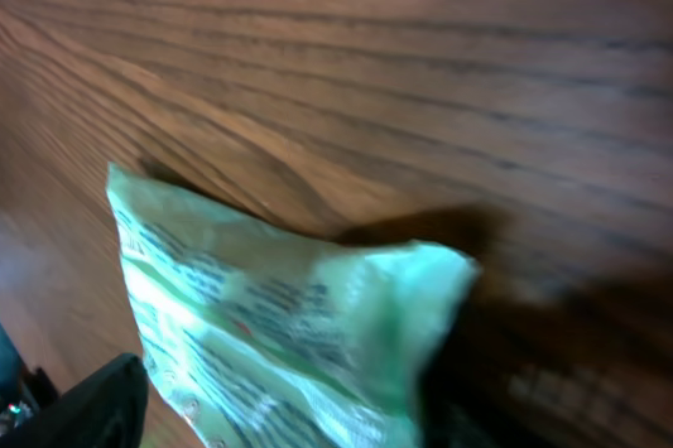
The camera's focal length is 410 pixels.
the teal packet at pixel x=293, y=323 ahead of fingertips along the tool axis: 0.6 cm
